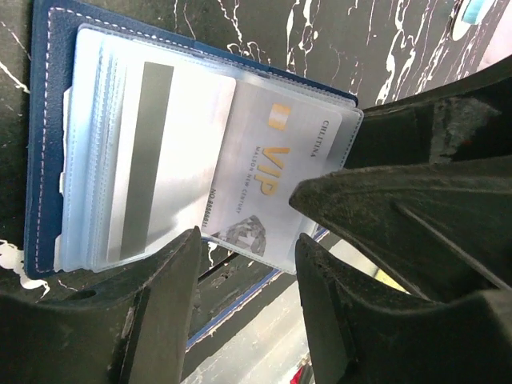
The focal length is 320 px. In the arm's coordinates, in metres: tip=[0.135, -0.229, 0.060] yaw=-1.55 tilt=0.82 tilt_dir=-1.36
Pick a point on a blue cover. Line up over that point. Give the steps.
Blue cover: pixel (58, 18)
Going straight down, the gripper lands at: (201, 200)
Offset right in the image ≈ -0.035 m
Offset up in the image ≈ 0.092 m
Image right, in the arm's axes = (cos(yaw), sin(yaw)) = (cos(-1.55), sin(-1.55)) = (0.021, -1.000)
Image up, in the arm's axes = (-sin(yaw), cos(yaw)) = (1.000, 0.021)
Move = offset right · image right + offset up · image up = -0.035 · (0.021, -1.000) + 0.092 · (1.000, 0.021) = (0.091, 0.037) m
Target = tip + move = (0.135, -0.229) + (0.091, 0.037) = (0.226, -0.192) m
Length of the move = √(0.091² + 0.037²) = 0.098 m
Lined up already (within 0.02 m)? 0.098 ≥ 0.02, so no
